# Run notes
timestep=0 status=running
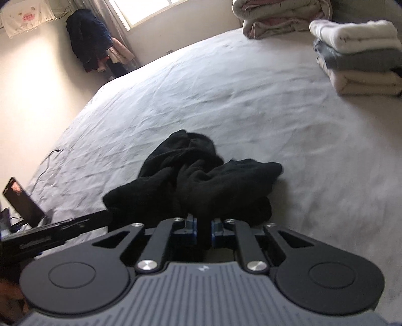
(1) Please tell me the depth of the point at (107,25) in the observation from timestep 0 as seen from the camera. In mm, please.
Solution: About 1697 millimeters
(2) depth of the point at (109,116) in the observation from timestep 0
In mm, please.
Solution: About 741 millimeters
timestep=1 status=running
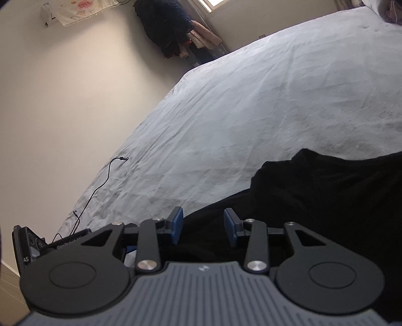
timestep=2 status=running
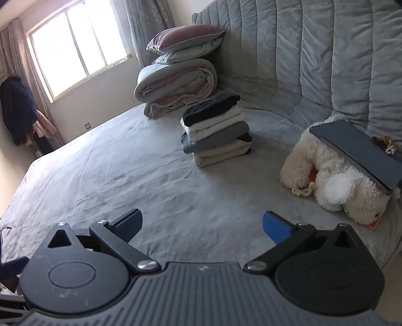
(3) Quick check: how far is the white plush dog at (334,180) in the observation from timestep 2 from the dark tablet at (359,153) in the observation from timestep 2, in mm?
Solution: About 80 millimeters
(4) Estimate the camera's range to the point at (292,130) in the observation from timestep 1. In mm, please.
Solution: About 241 millimeters
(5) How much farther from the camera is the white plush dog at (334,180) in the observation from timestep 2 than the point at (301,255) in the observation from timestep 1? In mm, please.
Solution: 235 millimeters
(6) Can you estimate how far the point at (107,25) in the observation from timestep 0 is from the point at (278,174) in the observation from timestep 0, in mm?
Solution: About 2758 millimeters
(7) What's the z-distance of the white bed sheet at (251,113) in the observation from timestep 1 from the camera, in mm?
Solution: About 350 millimeters
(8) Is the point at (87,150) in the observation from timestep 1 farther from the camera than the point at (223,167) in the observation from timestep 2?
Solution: Yes
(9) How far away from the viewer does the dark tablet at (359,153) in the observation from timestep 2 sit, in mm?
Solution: About 270 millimeters
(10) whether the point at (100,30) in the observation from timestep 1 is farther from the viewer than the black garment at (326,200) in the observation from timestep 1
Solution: Yes
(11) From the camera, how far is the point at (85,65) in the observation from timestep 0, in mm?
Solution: About 1801 millimeters
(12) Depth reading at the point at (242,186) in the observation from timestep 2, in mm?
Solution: About 416 millimeters
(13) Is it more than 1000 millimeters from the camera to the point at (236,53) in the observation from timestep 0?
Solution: No
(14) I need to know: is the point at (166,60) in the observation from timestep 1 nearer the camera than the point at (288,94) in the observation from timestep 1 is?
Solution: No
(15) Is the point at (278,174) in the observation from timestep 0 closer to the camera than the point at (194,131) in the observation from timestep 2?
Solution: Yes
